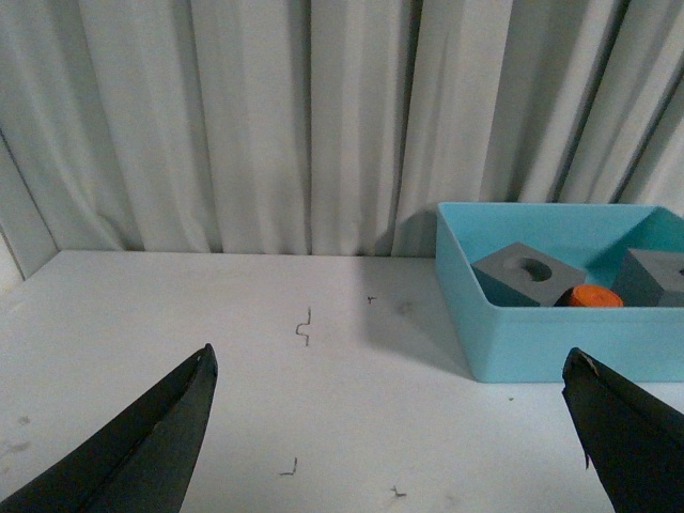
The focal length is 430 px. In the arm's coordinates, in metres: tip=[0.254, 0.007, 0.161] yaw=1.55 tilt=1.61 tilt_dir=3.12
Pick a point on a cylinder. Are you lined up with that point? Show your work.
Cylinder: at (595, 298)
Where the gripper would land if lowered vertically: below the picture
Error right in the picture: about 0.256 m
Error up in the picture: about 0.280 m
Picture right, in the arm's axes = (cos(yaw), sin(yaw)) = (cos(1.55), sin(1.55)) = (0.021, 1.000)
Picture up, in the arm's axes = (-sin(yaw), cos(yaw)) = (-1.000, 0.021)
Move = error right * picture right + error up * picture up = 0.256 * (0.021, 1.000) + 0.280 * (-1.000, 0.021) = (-0.275, 0.262) m
Goal = tip + move = (0.254, 0.007) + (-0.275, 0.262) = (-0.021, 0.269) m
Length of the move = sqrt((-0.275)^2 + 0.262^2) = 0.380 m
Lined up (within 0.02 m)? 0.380 >= 0.02, so no
